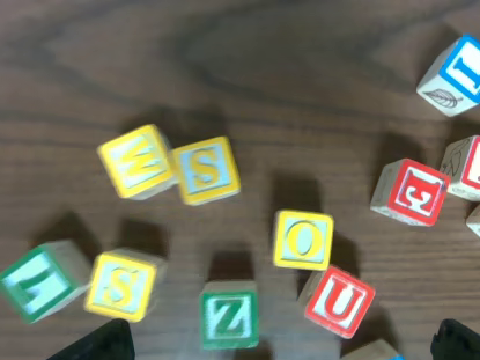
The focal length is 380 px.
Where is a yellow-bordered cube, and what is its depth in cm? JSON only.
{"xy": [204, 158], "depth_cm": 19.8}
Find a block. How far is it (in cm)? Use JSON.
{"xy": [39, 284], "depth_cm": 18.9}
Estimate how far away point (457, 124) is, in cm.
24.2
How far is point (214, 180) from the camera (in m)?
0.20
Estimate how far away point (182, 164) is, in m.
0.20
